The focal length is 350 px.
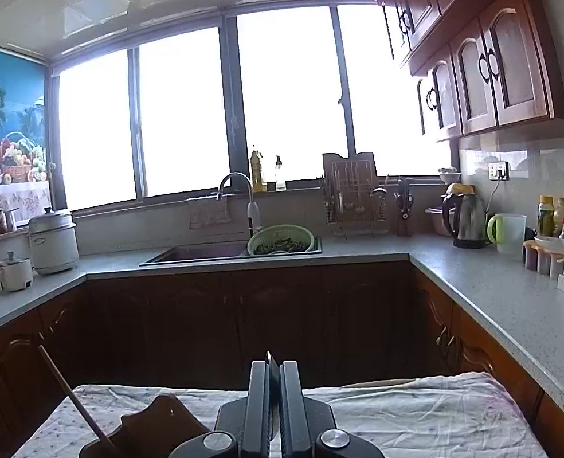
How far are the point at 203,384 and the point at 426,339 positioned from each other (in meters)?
1.00

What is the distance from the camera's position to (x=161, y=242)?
2000mm

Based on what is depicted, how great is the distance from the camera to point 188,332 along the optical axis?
1448 millimetres

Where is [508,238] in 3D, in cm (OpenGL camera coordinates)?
(82.0, -0.5, -109.6)

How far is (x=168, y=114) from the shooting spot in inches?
83.45

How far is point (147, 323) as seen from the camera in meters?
1.46

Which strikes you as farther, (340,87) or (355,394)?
(340,87)

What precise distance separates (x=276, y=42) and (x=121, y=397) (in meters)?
2.10

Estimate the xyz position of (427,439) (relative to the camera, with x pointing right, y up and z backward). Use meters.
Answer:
(0.204, -0.278, -0.389)

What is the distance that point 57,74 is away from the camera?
205.6cm

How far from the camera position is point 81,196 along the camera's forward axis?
7.277 ft

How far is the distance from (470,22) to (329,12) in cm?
119.8

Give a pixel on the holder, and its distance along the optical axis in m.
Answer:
[148,431], 0.268 m

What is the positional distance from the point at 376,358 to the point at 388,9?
1795mm

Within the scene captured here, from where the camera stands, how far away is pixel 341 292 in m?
1.36

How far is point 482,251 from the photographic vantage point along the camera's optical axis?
4.105 ft

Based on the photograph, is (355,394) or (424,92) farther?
(424,92)

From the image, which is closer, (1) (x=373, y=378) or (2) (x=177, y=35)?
(1) (x=373, y=378)
